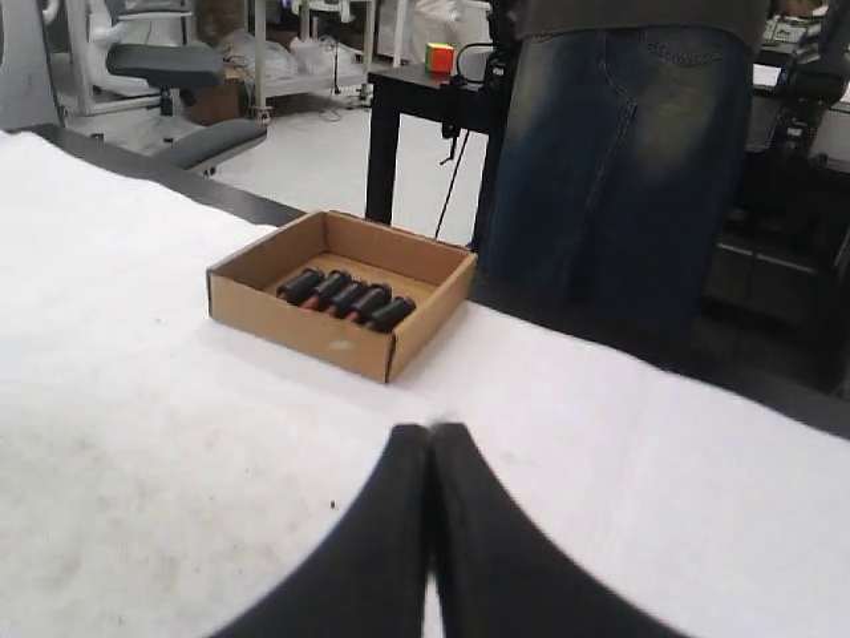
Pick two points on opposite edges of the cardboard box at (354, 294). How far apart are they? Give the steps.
True size ≈ 17.0 cm
Edges: (230, 256), (445, 322)
Apparent size = √((445 − 230)² + (322 − 256)²) = 225 px
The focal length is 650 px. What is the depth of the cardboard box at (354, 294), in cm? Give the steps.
Depth = focal length × true size ÷ apparent size = 650 × 17.0 ÷ 225 = 49.1 cm
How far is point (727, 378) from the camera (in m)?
0.50
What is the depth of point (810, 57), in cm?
104.2
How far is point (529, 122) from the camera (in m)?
1.03
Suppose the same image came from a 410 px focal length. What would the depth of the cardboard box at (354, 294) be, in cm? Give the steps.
Depth = focal length × true size ÷ apparent size = 410 × 17.0 ÷ 225 = 31.0 cm
